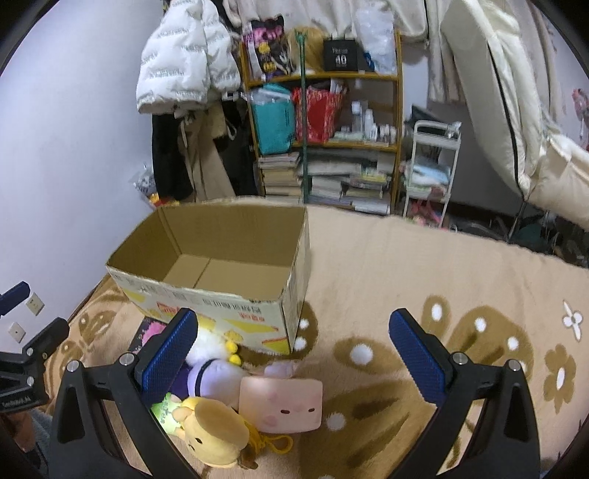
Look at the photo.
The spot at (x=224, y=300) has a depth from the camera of 187mm.
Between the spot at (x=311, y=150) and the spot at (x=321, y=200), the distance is 259mm.
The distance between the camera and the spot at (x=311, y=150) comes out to 1025mm.
